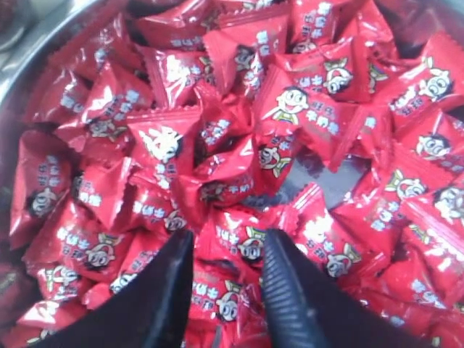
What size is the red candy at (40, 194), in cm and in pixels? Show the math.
True span ≈ 4.1 cm
Edges: (36, 233), (48, 135)
Apparent span = √((48 − 36)² + (233 − 135)²) = 99 px
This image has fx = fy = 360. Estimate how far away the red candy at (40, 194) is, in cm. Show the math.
Distance = focal length × true span / apparent span = 360 × 4.1 / 99 = 14.9 cm
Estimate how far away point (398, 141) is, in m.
0.151
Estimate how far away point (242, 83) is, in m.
0.140
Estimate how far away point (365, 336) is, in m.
0.062
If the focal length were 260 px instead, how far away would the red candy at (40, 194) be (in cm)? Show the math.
Distance = focal length × true span / apparent span = 260 × 4.1 / 99 = 10.8 cm
